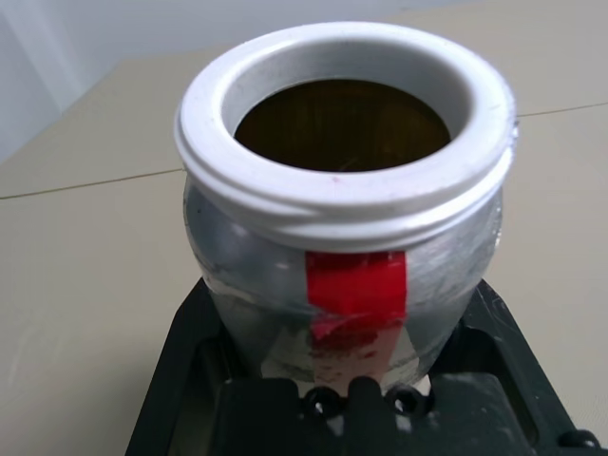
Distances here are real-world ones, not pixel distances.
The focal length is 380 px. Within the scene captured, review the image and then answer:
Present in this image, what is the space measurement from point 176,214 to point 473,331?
0.273 metres

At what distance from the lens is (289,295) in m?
0.059

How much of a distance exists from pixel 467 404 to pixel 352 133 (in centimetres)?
6.1

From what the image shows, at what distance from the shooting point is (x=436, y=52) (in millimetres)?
70

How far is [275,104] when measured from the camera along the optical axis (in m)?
0.082

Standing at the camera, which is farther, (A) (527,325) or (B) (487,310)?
(A) (527,325)

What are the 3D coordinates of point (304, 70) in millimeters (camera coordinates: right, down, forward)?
(0, -34, 79)

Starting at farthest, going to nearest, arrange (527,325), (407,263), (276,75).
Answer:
(527,325) > (276,75) > (407,263)

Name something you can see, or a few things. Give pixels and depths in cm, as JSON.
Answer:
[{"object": "bottle", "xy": [342, 191], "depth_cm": 5.2}]

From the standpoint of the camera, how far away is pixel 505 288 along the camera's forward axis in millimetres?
215

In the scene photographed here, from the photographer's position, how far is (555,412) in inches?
2.47

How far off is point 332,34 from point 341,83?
0.40 inches

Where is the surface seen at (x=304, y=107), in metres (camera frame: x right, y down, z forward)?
(0.000, -0.028, 0.085)

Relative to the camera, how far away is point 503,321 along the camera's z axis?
8.0 cm

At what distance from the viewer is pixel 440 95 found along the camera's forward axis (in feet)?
0.235

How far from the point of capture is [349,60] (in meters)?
0.078

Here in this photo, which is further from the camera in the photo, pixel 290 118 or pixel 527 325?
pixel 527 325
